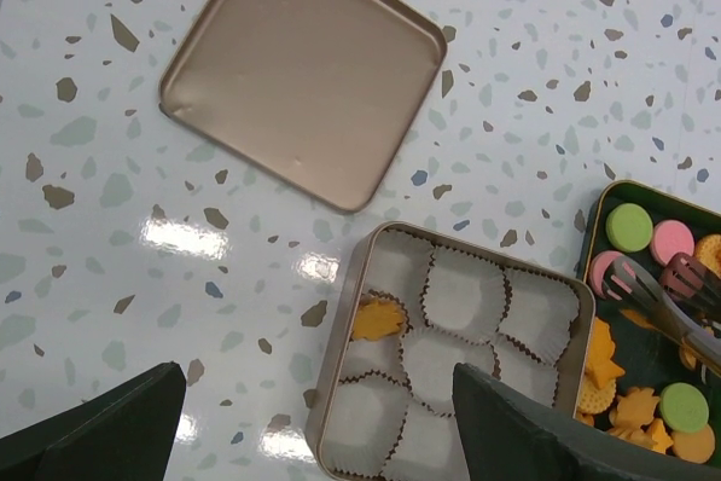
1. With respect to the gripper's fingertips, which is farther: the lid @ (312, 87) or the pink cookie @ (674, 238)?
the pink cookie
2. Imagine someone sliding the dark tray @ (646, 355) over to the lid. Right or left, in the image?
left
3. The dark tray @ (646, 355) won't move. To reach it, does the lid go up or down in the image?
down
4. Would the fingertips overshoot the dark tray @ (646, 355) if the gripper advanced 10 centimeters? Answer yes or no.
no
